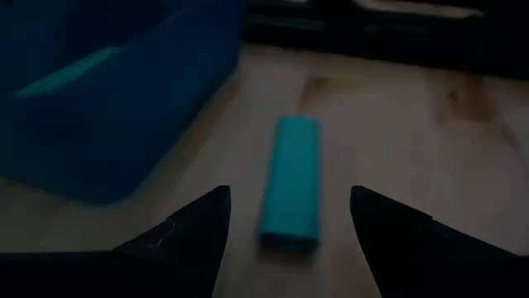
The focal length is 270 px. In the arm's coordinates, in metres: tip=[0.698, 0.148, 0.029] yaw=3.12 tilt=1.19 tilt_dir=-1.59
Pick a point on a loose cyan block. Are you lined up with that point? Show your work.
Loose cyan block: pixel (291, 181)
Where the gripper would land if lowered vertically: (291, 209)
Error right in the picture ≈ 0.001 m
Error up in the picture ≈ 0.015 m
Picture right, in the arm's axes = (cos(yaw), sin(yaw)) = (cos(3.12), sin(3.12)) = (-1.000, 0.022)
Picture up, in the arm's axes = (-sin(yaw), cos(yaw)) = (-0.022, -1.000)
Move = error right × picture right + error up × picture up = 0.001 × (-1.000, 0.022) + 0.015 × (-0.022, -1.000) = (-0.001, -0.015) m
Target = tip + move = (0.698, 0.148) + (-0.001, -0.015) = (0.697, 0.133) m
Length of the move = √((-0.001)² + (-0.015)²) = 0.015 m
Lined up (within 0.02 m)? 0.015 < 0.02, so yes
